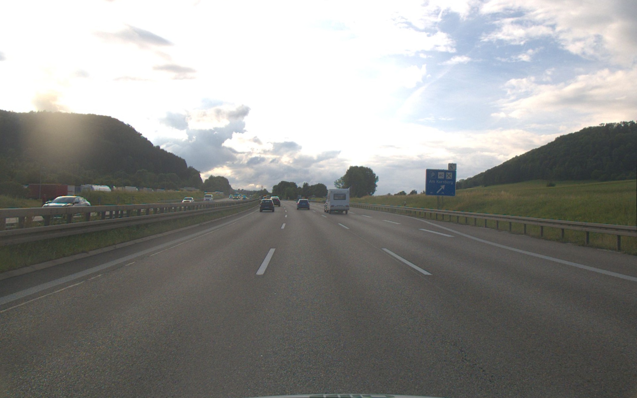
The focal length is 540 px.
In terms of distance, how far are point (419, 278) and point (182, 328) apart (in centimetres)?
543

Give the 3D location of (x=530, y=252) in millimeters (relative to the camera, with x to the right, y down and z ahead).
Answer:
(6081, 1583, 15737)

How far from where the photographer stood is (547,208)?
34.0 meters

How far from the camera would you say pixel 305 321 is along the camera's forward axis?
6791 mm

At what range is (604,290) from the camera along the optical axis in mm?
9169

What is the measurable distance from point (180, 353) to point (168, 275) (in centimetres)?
583

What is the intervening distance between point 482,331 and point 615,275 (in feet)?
20.0

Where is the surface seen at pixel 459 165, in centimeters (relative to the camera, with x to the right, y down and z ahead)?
(1357, -287, 5350)

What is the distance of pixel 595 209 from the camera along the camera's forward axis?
27615mm

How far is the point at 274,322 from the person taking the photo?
6.73m

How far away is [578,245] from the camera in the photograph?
18.1 meters

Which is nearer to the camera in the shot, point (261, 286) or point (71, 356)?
point (71, 356)

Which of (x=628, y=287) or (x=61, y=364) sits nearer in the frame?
(x=61, y=364)

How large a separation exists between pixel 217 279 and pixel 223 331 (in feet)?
13.5

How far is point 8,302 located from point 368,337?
560cm

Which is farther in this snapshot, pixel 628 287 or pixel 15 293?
pixel 628 287

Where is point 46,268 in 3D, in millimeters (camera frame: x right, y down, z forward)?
(-6028, 1519, 11672)

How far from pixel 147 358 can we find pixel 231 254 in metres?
9.88

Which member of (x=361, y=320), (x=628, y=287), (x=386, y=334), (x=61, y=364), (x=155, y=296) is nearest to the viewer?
(x=61, y=364)

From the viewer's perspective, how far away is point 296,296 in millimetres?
8649

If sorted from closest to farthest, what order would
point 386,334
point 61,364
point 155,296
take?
point 61,364 < point 386,334 < point 155,296

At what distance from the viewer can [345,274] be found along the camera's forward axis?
1088cm

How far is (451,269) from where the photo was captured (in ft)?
39.2
